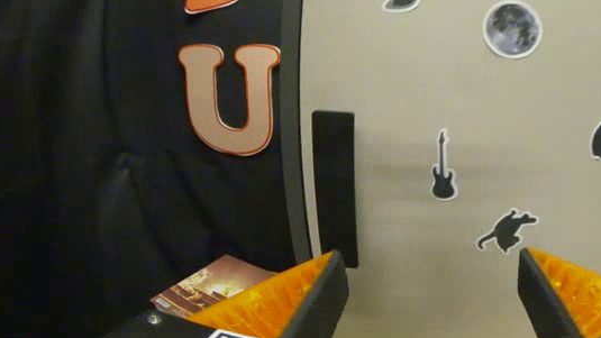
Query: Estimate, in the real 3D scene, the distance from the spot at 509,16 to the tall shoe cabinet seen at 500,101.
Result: 7.6 cm
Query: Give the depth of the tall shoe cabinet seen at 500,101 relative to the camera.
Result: 23.9 cm
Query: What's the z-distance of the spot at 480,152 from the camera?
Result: 25.8 cm
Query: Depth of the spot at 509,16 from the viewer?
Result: 21.4 cm
